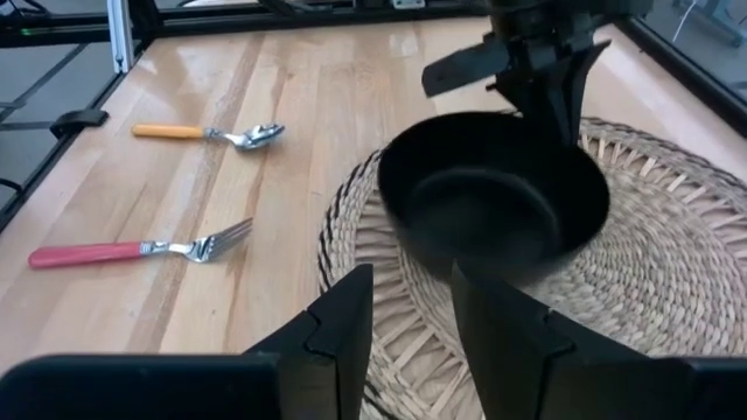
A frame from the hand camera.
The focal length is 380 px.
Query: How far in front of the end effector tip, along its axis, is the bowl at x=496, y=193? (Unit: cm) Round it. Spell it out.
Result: Twenty centimetres
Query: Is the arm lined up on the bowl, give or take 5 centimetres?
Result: No
